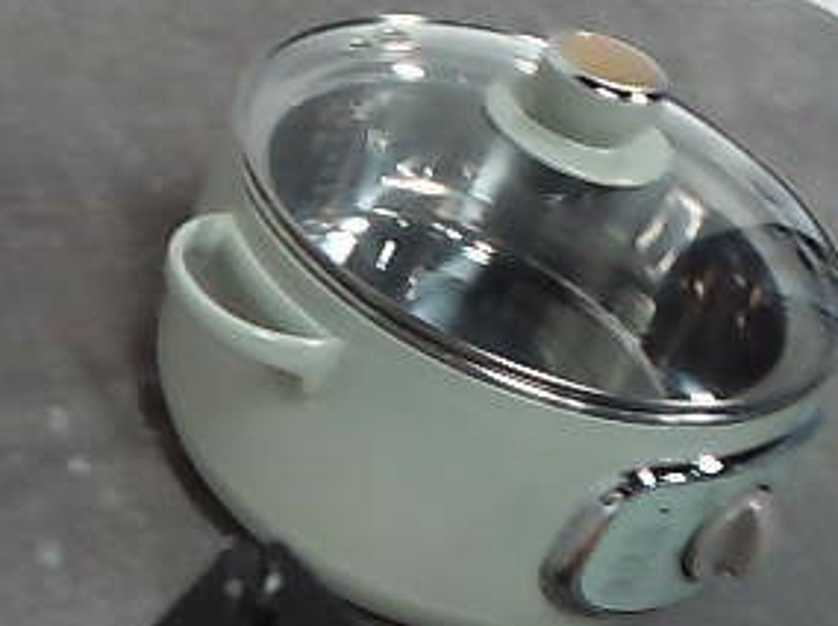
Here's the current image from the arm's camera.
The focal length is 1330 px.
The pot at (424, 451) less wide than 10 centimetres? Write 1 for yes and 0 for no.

0

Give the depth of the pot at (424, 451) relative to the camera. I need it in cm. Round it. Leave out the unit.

42

